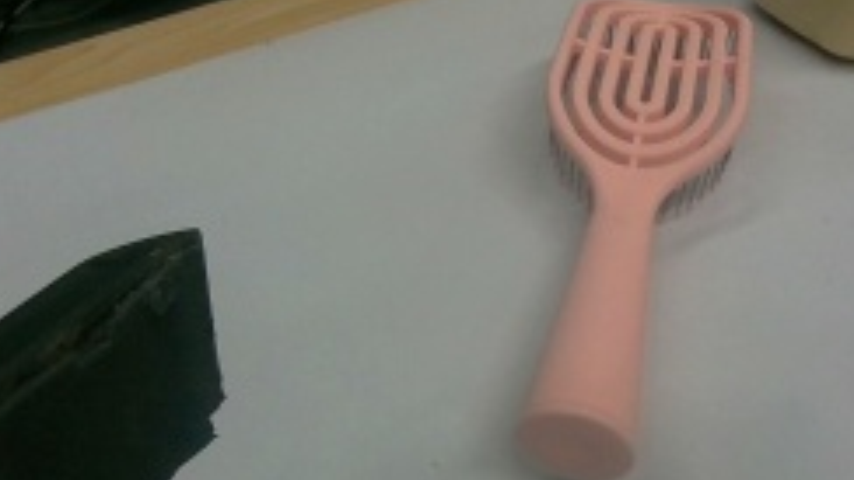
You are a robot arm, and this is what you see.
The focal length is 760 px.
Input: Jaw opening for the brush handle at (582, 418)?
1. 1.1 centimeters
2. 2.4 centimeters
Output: 2
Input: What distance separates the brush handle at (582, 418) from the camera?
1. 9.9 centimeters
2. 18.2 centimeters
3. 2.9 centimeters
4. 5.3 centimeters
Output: 2
